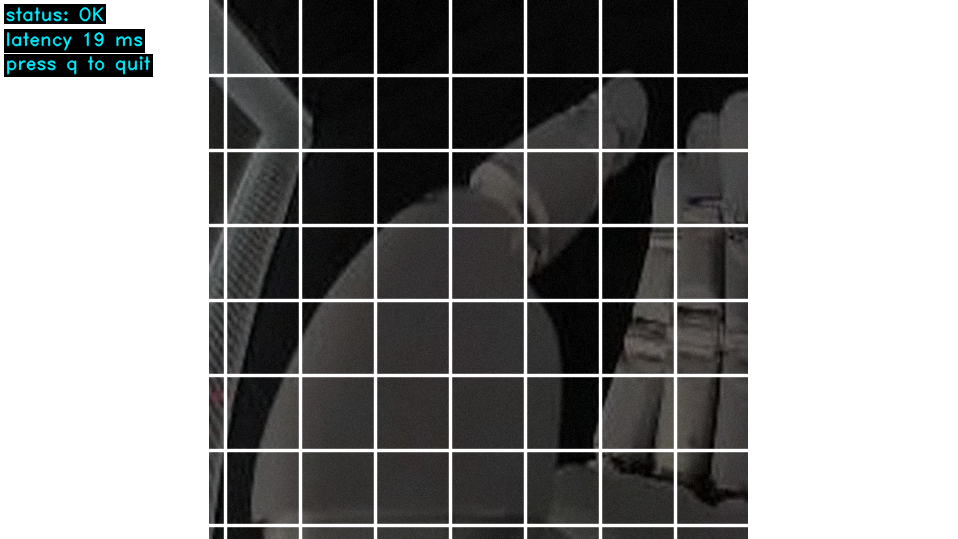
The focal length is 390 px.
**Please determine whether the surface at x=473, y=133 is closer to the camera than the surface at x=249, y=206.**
yes

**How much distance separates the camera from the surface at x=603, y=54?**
0.95 m

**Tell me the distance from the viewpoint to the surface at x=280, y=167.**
1.79 m

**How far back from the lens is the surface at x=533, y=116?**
1.03 m

